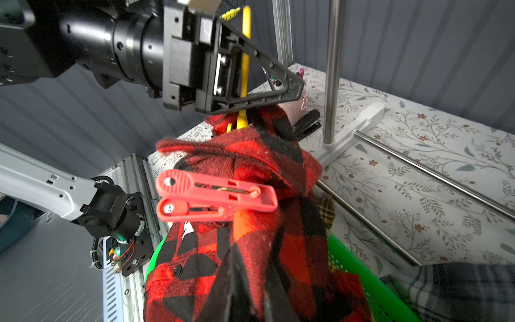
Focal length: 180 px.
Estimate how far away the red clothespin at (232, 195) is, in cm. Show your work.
Physical size ~ 5.5 cm
Endpoints: (160, 195), (276, 195)
Size in pixels = 276 - 160 = 116 px
Distance from the camera = focal length * physical size / size in pixels = 180 * 5.5 / 116 = 8.5 cm
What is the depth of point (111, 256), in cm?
42.6
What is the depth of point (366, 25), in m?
0.49
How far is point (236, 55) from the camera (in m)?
0.14
